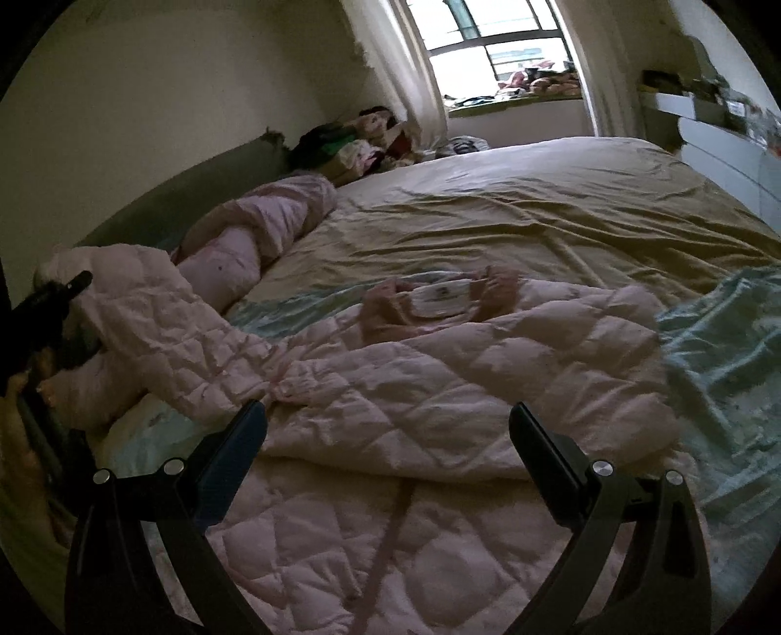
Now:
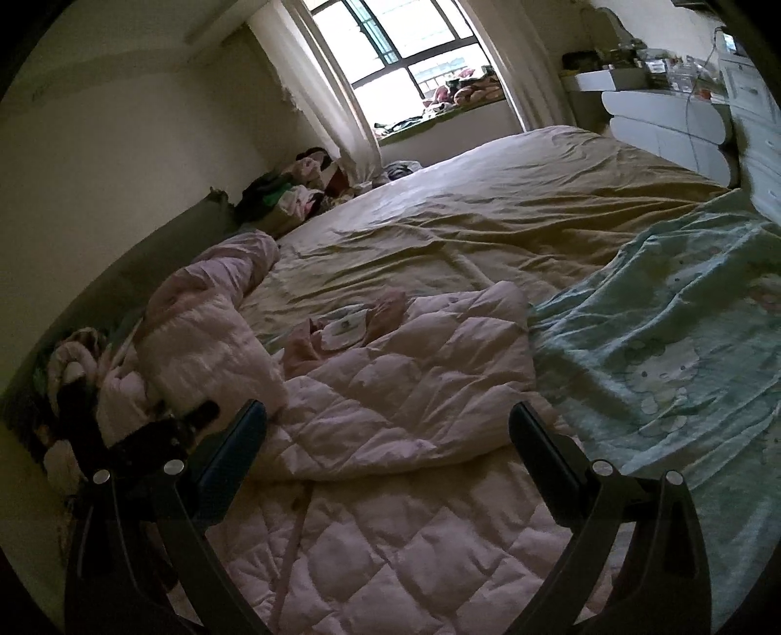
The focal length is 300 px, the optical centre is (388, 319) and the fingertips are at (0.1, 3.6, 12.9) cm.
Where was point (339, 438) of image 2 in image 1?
[467, 430]
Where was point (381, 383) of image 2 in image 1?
[516, 371]
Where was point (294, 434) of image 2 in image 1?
[395, 417]
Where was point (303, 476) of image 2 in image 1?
[408, 472]
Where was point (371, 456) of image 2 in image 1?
[510, 458]
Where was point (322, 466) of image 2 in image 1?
[440, 463]
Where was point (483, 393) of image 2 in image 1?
[631, 401]
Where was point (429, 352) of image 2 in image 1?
[568, 345]
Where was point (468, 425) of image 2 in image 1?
[621, 433]
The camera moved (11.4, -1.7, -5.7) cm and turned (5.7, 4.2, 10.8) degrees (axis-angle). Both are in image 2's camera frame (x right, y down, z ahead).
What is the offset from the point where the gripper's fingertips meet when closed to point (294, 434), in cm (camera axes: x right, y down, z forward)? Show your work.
In image 1: (395, 417)
Lens distortion: too large to triangulate
Estimated depth ≈ 29.8 cm
Right of the camera ≈ -10.3 cm
Down from the camera ≈ 12.5 cm
From the fingertips = (right, down, depth) − fingertips = (-10.3, 12.5, 29.8) − (0.1, 3.6, 12.9) = (-10.4, 8.9, 16.9) cm
Would the fingertips close on that exact spot? no
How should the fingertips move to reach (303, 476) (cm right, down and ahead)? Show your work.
In image 1: (408, 472)
Lens distortion: too large to triangulate
Estimated depth ≈ 27.2 cm
Right of the camera ≈ -8.8 cm
Down from the camera ≈ 16.2 cm
From the fingertips = (right, down, depth) − fingertips = (-8.8, 16.2, 27.2) − (0.1, 3.6, 12.9) = (-8.9, 12.6, 14.3) cm
Would the fingertips close on that exact spot? no
